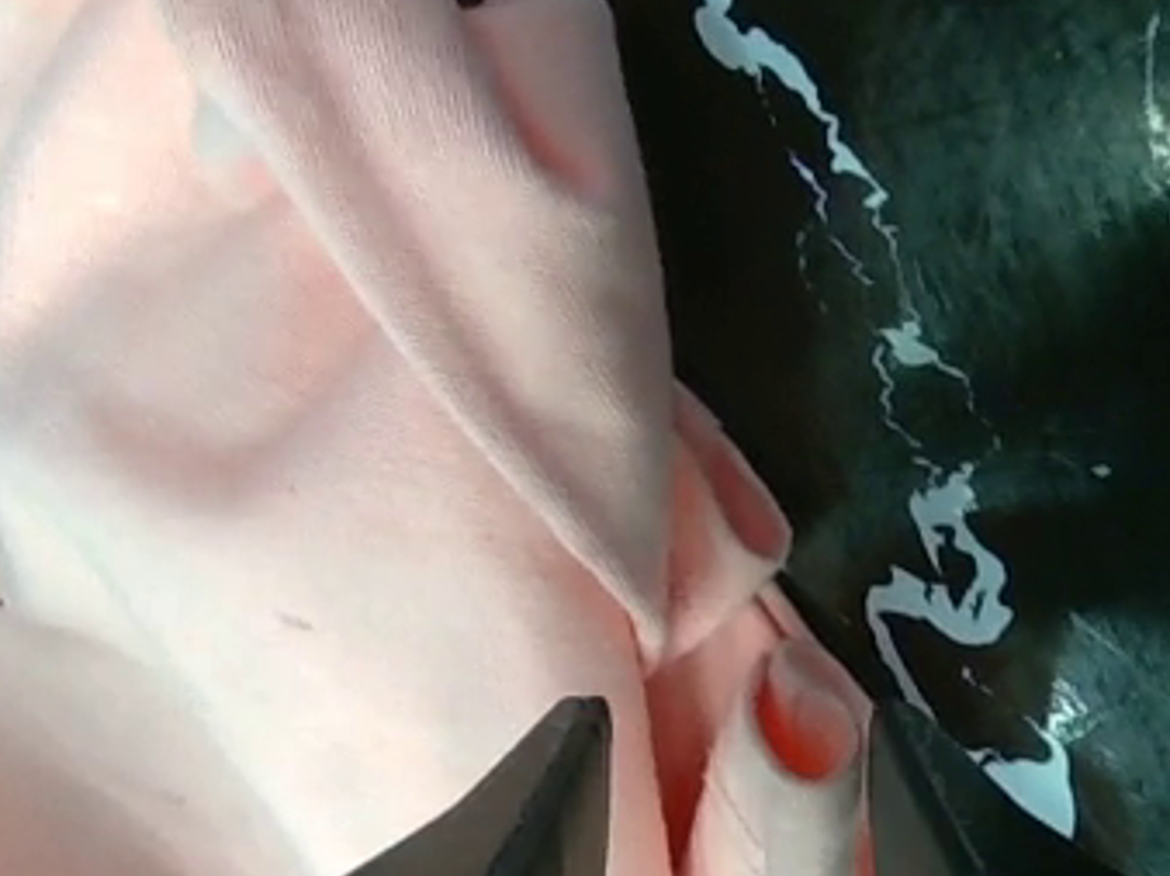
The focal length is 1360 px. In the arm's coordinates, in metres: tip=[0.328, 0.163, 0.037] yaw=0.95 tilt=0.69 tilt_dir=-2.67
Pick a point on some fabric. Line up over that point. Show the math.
Fabric: pixel (157, 292)
Spot straight below the gripper: (867, 618)
Gap right in the picture ≈ -0.118 m
Gap up in the picture ≈ 0.020 m
Picture right, in the arm's axes = (cos(yaw), sin(yaw)) = (cos(0.95), sin(0.95)) = (0.582, 0.813)
Picture up, in the arm's axes = (-sin(yaw), cos(yaw)) = (-0.813, 0.582)
Move = gap right × picture right + gap up × picture up = -0.118 × (0.582, 0.813) + 0.020 × (-0.813, 0.582) = (-0.085, -0.084) m
Target = tip + move = (0.328, 0.163) + (-0.085, -0.084) = (0.243, 0.079) m
Distance to move = √((-0.085)² + (-0.084)²) = 0.120 m
Lined up already (within 0.02 m)? 0.120 ≥ 0.02, so no
